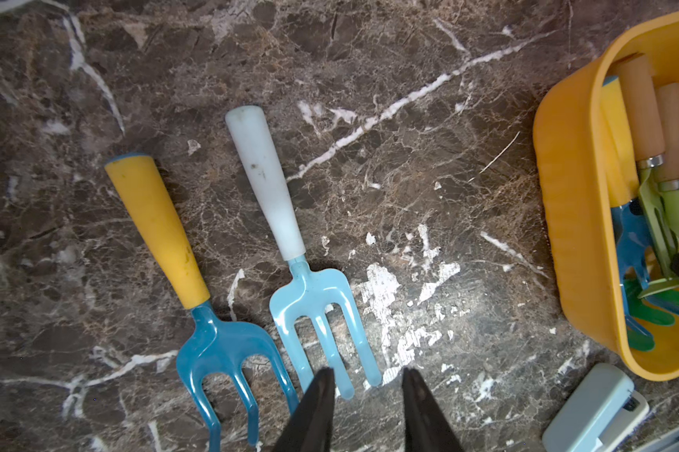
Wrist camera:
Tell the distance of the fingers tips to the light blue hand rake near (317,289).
About 11.8 cm
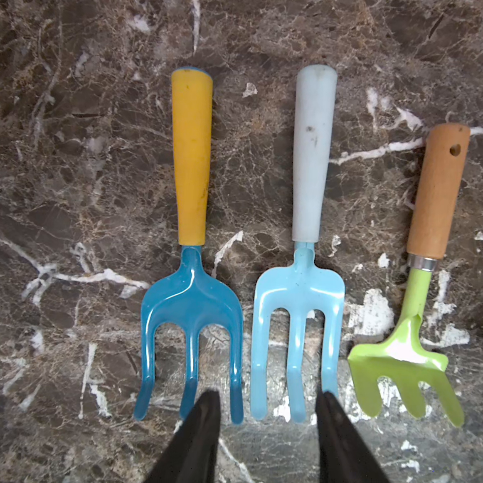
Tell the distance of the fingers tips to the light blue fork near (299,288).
About 10.2 cm
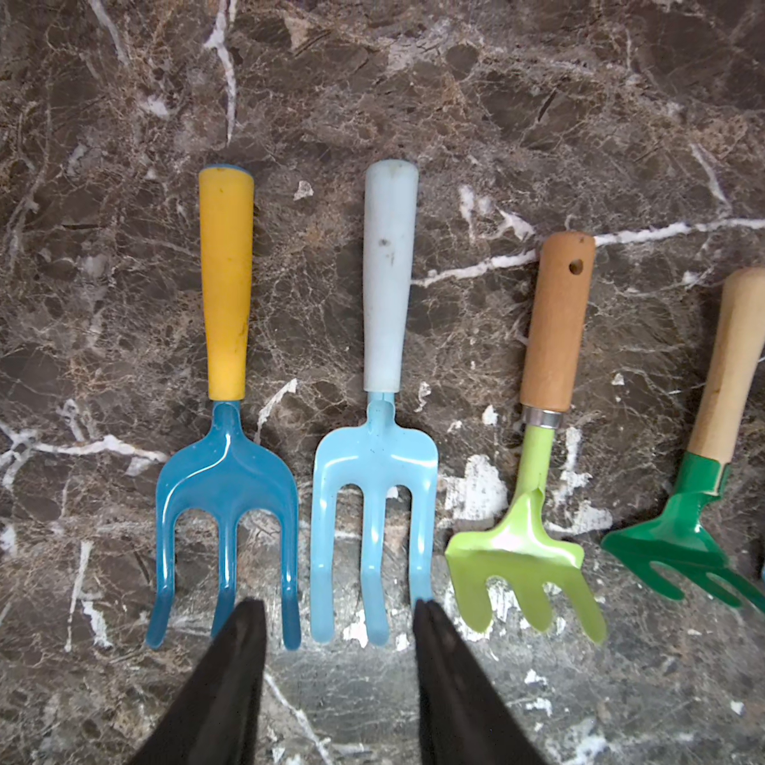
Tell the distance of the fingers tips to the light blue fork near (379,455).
About 12.2 cm
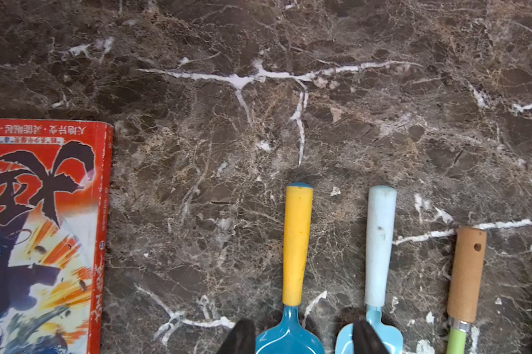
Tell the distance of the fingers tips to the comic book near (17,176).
About 29.5 cm
